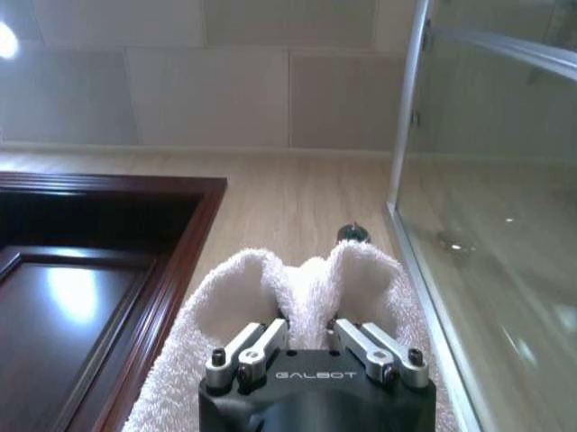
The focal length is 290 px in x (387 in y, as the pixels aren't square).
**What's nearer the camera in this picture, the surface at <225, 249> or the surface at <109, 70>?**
The surface at <225, 249>.

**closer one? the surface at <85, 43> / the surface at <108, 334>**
The surface at <108, 334>.

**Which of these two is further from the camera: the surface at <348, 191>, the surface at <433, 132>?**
The surface at <348, 191>.

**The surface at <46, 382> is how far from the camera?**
Around 0.62 m.

